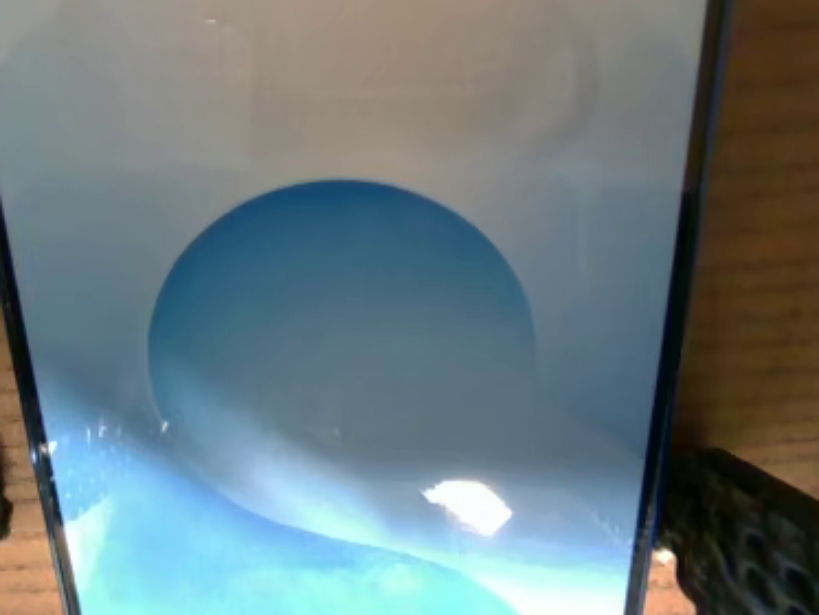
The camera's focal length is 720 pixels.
[request] So how far away from us is the phone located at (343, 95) in this picture? (Unit: cm)
[reply] 7.0 centimeters
[request] wrist view, fingers at the phone, up or down?
[reply] up
[request] State the lateral offset of the phone with respect to the gripper tips. (Unit: cm)
[reply] right 0.3 centimeters
